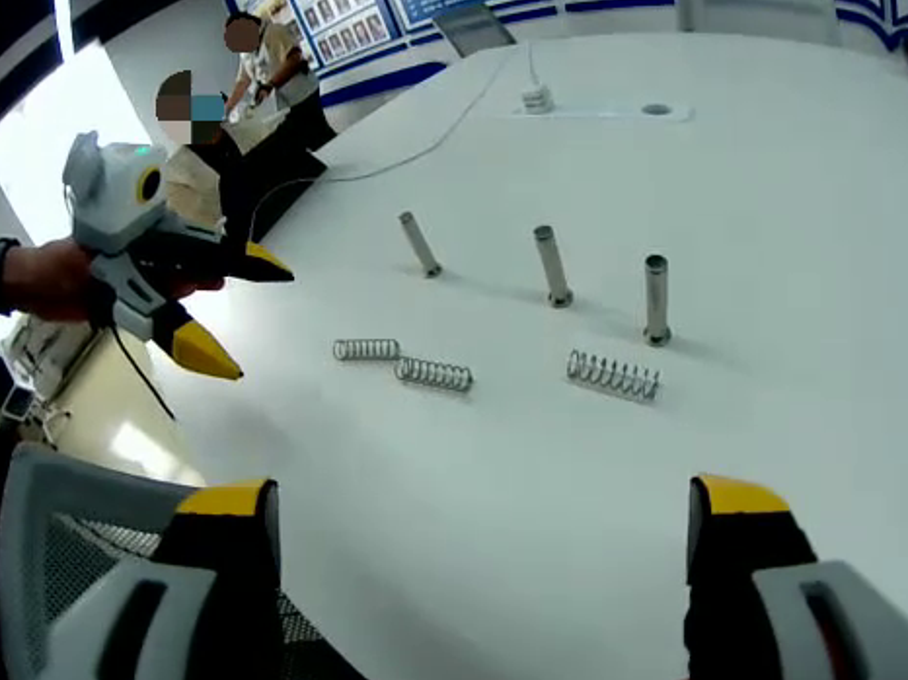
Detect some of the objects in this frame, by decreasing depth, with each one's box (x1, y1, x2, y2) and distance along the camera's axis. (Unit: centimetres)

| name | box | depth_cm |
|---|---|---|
| gray mesh chair | [433, 4, 516, 58] | 176.8 |
| white power adapter | [522, 86, 555, 115] | 51.5 |
| metal spring | [333, 339, 399, 360] | 29.3 |
| metal cylindrical pin | [534, 226, 573, 308] | 26.2 |
| metal spring | [394, 357, 473, 392] | 25.1 |
| metal cylindrical pin | [643, 255, 672, 347] | 21.6 |
| metal spring | [567, 349, 661, 403] | 20.2 |

